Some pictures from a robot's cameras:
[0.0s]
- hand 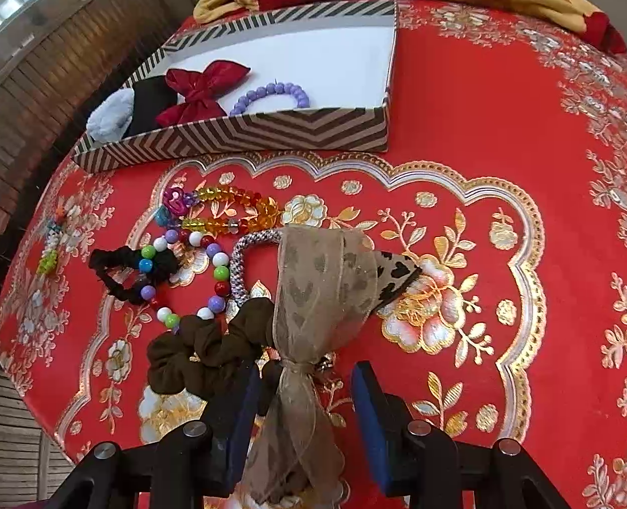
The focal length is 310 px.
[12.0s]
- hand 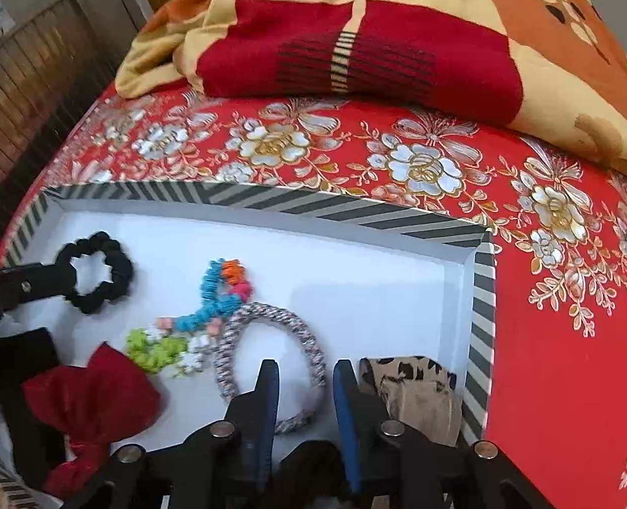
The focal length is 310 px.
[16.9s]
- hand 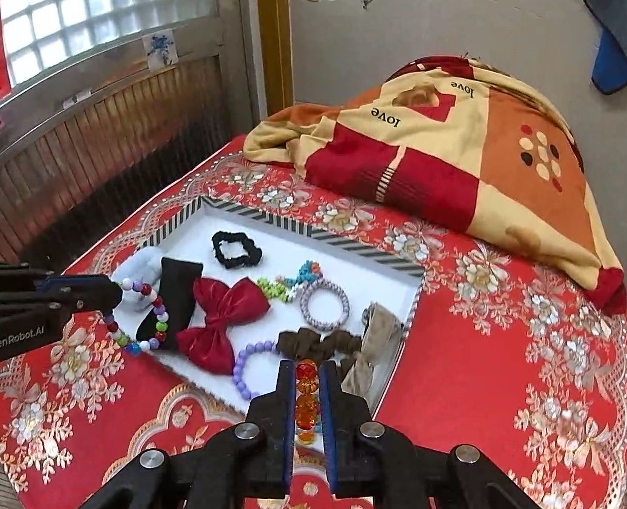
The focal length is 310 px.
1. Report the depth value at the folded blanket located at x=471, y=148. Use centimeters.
From where the picture was taken, the folded blanket located at x=471, y=148 is about 45.9cm away.
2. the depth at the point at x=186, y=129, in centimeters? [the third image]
In camera coordinates, the point at x=186, y=129 has a depth of 64.5cm.
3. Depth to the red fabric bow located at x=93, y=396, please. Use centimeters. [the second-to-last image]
The distance from the camera to the red fabric bow located at x=93, y=396 is 11.7cm.
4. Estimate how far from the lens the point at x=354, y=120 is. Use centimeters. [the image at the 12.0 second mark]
The depth of the point at x=354, y=120 is 22.1cm.
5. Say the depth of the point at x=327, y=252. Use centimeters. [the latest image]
The scene depth at the point at x=327, y=252 is 39.1cm.
